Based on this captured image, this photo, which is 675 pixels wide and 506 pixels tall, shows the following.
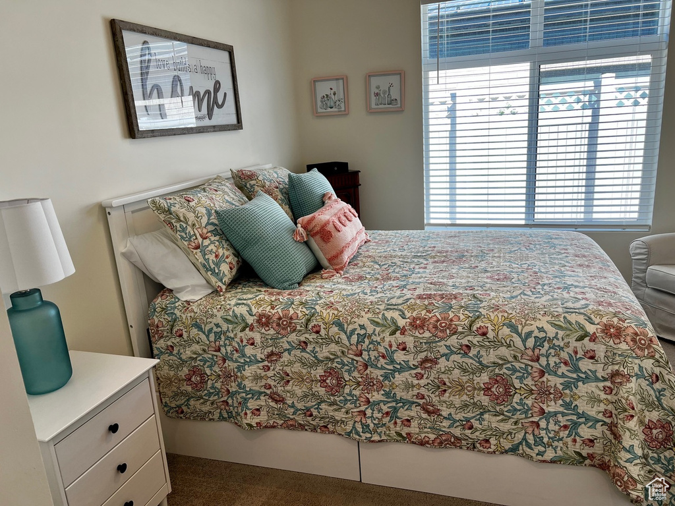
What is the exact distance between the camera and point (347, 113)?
12.5ft

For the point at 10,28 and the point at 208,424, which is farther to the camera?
the point at 208,424

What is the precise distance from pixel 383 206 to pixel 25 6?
2.70 m

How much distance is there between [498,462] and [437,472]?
0.22 meters

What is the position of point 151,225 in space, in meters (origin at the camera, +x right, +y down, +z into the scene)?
(-0.82, -0.12, 2.20)

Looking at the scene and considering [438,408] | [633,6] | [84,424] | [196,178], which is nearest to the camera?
[84,424]

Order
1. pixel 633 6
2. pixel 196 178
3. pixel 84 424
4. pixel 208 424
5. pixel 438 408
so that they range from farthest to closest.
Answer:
pixel 633 6 > pixel 196 178 > pixel 208 424 > pixel 438 408 > pixel 84 424

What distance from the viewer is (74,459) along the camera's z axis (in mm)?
1408

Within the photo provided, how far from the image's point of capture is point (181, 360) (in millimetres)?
1984

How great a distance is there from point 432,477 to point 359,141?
264 cm

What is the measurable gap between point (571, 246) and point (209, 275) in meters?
1.75

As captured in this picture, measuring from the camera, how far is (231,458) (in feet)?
6.77

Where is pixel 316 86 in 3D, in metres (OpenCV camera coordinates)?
(-0.16, -1.28, 3.81)

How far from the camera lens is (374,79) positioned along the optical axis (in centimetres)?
366

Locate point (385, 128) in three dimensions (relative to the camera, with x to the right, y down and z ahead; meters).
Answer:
(0.37, -0.94, 3.76)

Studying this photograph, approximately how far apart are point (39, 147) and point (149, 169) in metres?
0.58

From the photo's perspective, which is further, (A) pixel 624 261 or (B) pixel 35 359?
(A) pixel 624 261

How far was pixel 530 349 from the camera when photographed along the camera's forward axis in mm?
1600

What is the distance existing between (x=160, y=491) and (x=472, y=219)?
290cm

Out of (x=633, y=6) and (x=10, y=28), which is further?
(x=633, y=6)

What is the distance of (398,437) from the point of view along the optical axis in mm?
1770

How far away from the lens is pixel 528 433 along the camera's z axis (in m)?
1.63

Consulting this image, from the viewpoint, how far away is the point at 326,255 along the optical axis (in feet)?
7.52
